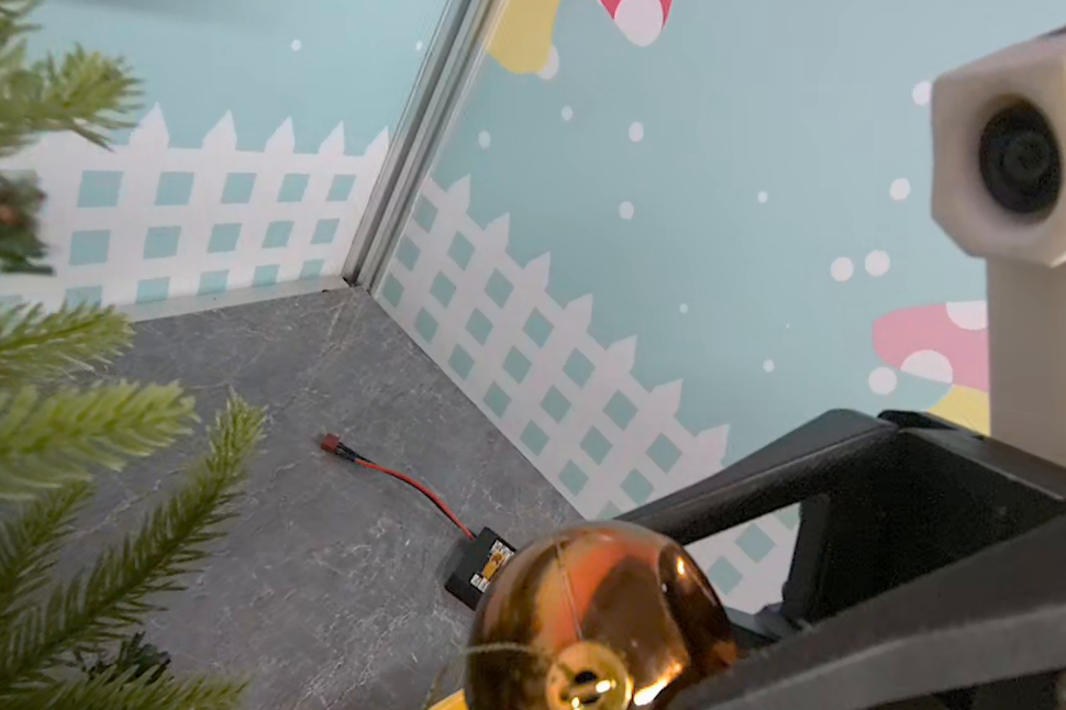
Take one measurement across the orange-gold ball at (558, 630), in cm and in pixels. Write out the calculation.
Actual span ≈ 3.4 cm
Edge pixels: (491, 586), (666, 702)
Span in the image = √((666 − 491)² + (702 − 586)²) = 210 px
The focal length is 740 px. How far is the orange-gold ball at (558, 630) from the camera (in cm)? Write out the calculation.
Depth = focal length × actual span ÷ span in the image = 740 × 3.4 ÷ 210 = 12.0 cm
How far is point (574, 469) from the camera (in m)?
0.803
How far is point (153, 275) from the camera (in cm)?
64.0
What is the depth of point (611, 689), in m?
0.110
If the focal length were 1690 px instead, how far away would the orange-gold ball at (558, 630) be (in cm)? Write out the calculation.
Depth = focal length × actual span ÷ span in the image = 1690 × 3.4 ÷ 210 = 27.4 cm
